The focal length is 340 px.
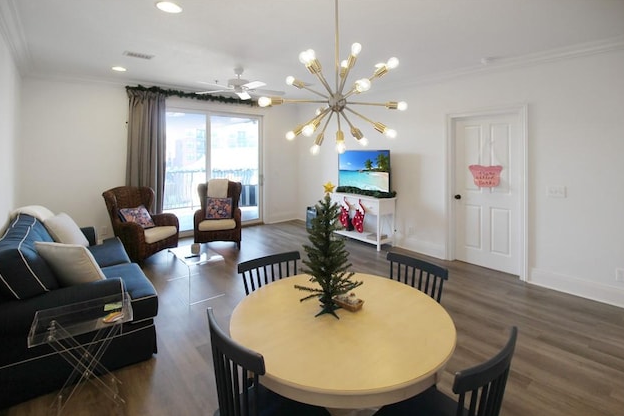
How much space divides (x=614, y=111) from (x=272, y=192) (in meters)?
5.68

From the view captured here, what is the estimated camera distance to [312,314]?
67.7 inches

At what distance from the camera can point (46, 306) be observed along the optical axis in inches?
82.8

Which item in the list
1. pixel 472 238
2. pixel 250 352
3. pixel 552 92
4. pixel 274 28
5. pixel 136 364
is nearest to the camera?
pixel 250 352

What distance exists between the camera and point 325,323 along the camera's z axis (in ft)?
5.35

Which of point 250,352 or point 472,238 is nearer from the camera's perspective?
point 250,352

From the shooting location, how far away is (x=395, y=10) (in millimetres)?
2712

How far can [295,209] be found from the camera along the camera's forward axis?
7896 millimetres

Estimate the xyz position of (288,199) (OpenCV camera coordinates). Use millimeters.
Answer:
(-539, -195, 7740)

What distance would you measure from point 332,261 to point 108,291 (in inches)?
64.9

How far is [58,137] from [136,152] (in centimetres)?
102

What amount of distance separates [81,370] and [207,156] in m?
4.73

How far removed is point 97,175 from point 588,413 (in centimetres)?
623

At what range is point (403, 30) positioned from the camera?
3.11 metres

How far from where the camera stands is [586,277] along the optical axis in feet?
11.9

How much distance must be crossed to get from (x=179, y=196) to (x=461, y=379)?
6087 millimetres

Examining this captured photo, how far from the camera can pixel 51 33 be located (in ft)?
10.8

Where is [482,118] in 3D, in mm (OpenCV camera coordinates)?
(2254, -1183, 4456)

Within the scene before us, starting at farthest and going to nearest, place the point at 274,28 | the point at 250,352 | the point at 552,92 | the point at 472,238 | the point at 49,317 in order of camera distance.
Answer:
the point at 472,238 > the point at 552,92 > the point at 274,28 > the point at 49,317 > the point at 250,352

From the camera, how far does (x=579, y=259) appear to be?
367 cm

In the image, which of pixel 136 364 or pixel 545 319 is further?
pixel 545 319

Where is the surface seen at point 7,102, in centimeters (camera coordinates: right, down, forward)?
(-303, -105, 337)

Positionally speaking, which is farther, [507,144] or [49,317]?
[507,144]
